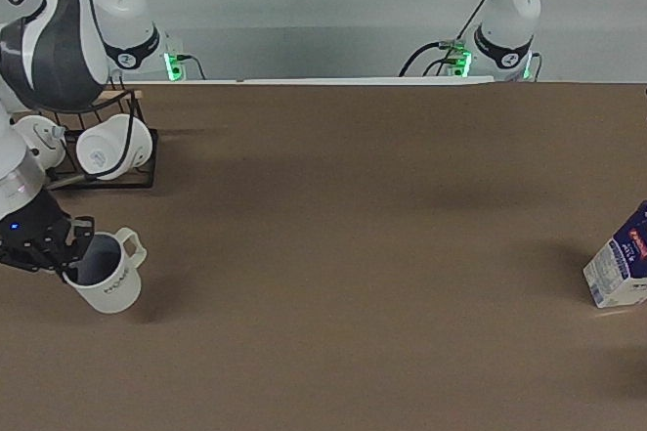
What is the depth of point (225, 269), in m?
0.988
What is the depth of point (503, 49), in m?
1.292
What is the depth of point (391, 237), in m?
1.031
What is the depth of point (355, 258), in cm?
100.6
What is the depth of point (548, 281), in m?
0.982
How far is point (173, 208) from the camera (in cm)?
105.6
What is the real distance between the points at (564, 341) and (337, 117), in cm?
57.8
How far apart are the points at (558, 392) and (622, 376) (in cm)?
10.4
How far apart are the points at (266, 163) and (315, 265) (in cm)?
23.4
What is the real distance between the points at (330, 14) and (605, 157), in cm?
101.6
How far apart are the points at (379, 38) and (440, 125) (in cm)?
85.0
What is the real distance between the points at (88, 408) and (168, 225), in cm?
31.9
